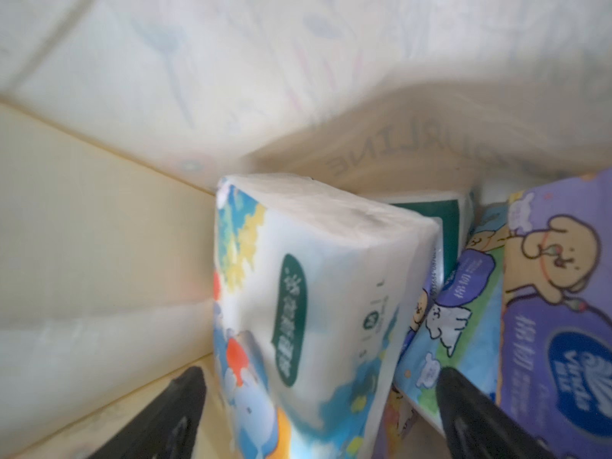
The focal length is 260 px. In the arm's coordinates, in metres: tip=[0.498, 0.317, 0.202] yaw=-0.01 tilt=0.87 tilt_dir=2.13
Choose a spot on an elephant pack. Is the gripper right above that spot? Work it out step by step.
Elephant pack: pixel (309, 302)
Spot straight below the gripper: (320, 378)
Gap right in the picture: about 0.009 m (as if seen from straight overhead; perspective puts the point's pixel left of the landing spot)
Gap up in the picture: about 0.025 m
Picture right, in the arm's axes = (cos(yaw), sin(yaw)) = (cos(-0.01), sin(-0.01)) = (1.000, -0.010)
Picture up, in the arm's axes = (-sin(yaw), cos(yaw)) = (0.010, 1.000)
Move = gap right * picture right + gap up * picture up = 0.009 * (1.000, -0.010) + 0.025 * (0.010, 1.000) = (0.009, 0.025) m
New position = tip + move = (0.498, 0.317) + (0.009, 0.025) = (0.507, 0.342) m
Length of the move = sqrt(0.009^2 + 0.025^2) = 0.027 m
Lined up (within 0.02 m)? 0.027 >= 0.02, so no
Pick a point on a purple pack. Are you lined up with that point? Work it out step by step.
Purple pack: pixel (596, 318)
Spot straight below the gripper: (320, 378)
Gap right in the picture: about 0.083 m
Gap up in the picture: about 0.022 m
Picture right, in the arm's axes = (cos(yaw), sin(yaw)) = (cos(-0.01), sin(-0.01)) = (1.000, -0.010)
Picture up, in the arm's axes = (-sin(yaw), cos(yaw)) = (0.010, 1.000)
Move = gap right * picture right + gap up * picture up = 0.083 * (1.000, -0.010) + 0.022 * (0.010, 1.000) = (0.083, 0.021) m
New position = tip + move = (0.498, 0.317) + (0.083, 0.021) = (0.581, 0.338) m
Length of the move = sqrt(0.083^2 + 0.021^2) = 0.086 m
Lined up (within 0.02 m)? 0.086 >= 0.02, so no
